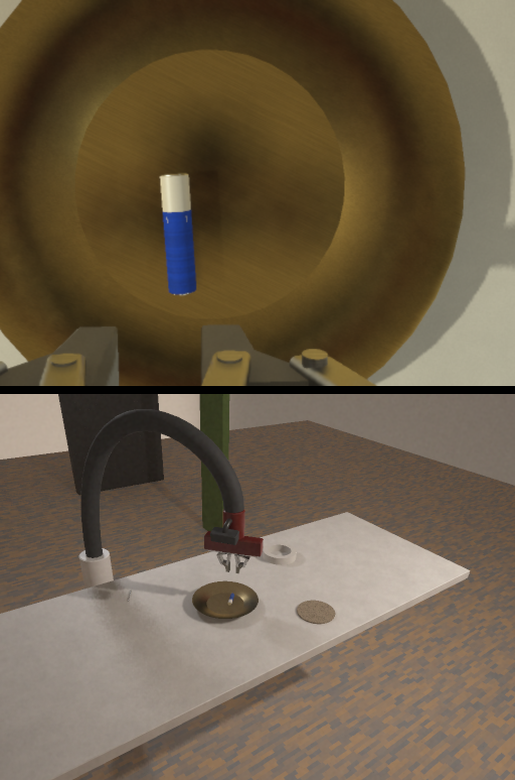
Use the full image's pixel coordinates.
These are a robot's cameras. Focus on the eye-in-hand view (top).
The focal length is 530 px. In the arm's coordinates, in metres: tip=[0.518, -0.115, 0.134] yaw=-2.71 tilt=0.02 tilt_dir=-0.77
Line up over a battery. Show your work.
Battery: at (179, 233)
Going straight down, the gripper lands at: (178, 275)
Error right in the image ≈ 0.000 m
Error up in the image ≈ 0.015 m
Image right, in the arm's axes = (cos(yaw), sin(yaw)) = (cos(-2.71), sin(-2.71)) = (-0.908, -0.418)
Image up, in the arm's axes = (-sin(yaw), cos(yaw)) = (0.418, -0.908)
Move = error right · image right + error up · image up = 0.000 · (-0.908, -0.418) + 0.015 · (0.418, -0.908) = (0.006, -0.014) m
Target = tip + move = (0.518, -0.115) + (0.006, -0.014) = (0.524, -0.129) m
Length of the move = √(0.006² + (-0.014)²) = 0.015 m
Lined up to begin with (within 0.02 m)? 0.015 < 0.02, so yes
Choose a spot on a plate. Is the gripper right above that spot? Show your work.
Plate: at (264, 154)
Going straight down, the gripper lands at: (178, 275)
Error right in the image ≈ 0.033 m
Error up in the image ≈ 0.043 m
Image right, in the arm's axes = (cos(yaw), sin(yaw)) = (cos(-2.71), sin(-2.71)) = (-0.908, -0.418)
Image up, in the arm's axes = (-sin(yaw), cos(yaw)) = (0.418, -0.908)
Move = error right · image right + error up · image up = 0.033 · (-0.908, -0.418) + 0.043 · (0.418, -0.908) = (-0.012, -0.053) m
Target = tip + move = (0.518, -0.115) + (-0.012, -0.053) = (0.506, -0.168) m
Length of the move = √((-0.012)² + (-0.053)²) = 0.054 m
Lined up (within 0.02 m)? 0.054 ≥ 0.02, so no
